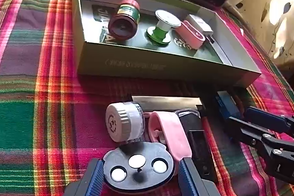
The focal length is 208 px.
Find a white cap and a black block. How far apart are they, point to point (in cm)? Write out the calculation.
White cap: pixel (124, 122), depth: about 13.4 cm
Black block: pixel (198, 146), depth: about 15.0 cm
Difference in the image plane: about 5.7 cm
Depth difference = 15.0 - 13.4 = 1.6 cm
Total distance = sqrt(difference in the image plane^2 + depth difference^2) = sqrt(5.7^2 + 1.6^2) = 5.9 cm
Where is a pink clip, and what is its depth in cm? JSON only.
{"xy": [169, 133], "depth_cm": 14.6}
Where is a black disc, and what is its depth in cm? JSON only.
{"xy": [138, 172], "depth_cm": 12.4}
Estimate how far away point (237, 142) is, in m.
0.20
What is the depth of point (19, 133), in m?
0.12
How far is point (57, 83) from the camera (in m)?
0.16
